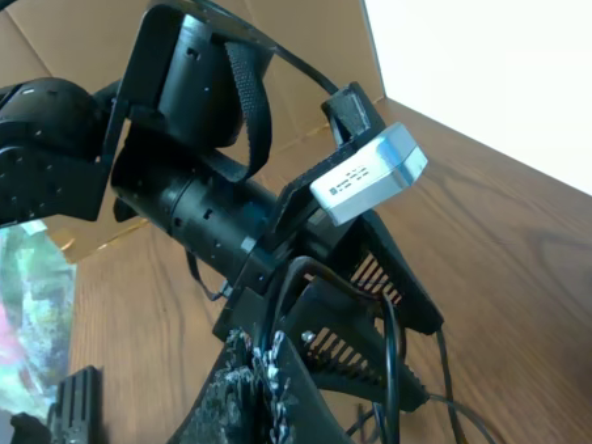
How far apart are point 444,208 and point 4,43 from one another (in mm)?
780

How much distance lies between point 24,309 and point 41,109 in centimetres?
95.2

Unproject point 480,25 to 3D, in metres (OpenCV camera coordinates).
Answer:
(0.259, -0.280, 0.631)

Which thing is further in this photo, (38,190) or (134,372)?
(134,372)

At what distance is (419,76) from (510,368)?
565 millimetres

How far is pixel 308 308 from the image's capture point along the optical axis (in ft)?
0.60

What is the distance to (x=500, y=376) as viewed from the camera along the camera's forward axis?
0.46 metres

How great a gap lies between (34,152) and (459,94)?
2.348 feet

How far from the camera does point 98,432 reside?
0.56 meters

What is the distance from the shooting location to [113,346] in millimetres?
680

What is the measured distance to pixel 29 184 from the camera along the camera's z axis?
0.652 feet

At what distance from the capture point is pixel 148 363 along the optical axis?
628 millimetres

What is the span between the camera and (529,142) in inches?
25.96

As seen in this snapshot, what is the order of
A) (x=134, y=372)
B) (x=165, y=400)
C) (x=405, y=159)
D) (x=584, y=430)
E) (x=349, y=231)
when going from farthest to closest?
(x=134, y=372), (x=165, y=400), (x=584, y=430), (x=349, y=231), (x=405, y=159)

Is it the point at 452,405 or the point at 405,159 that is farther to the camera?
the point at 452,405

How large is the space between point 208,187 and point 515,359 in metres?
0.40

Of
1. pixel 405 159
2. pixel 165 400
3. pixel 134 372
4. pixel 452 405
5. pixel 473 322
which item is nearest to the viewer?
pixel 405 159

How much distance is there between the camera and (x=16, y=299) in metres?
0.93

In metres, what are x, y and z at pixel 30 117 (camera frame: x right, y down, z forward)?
(-0.128, -0.051, 0.192)

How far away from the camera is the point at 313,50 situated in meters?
0.88

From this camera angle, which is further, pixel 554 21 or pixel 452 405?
pixel 554 21

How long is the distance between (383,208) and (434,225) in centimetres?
9.3

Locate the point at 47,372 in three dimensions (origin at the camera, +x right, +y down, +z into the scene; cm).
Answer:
(-66.2, 40.2, 106.3)
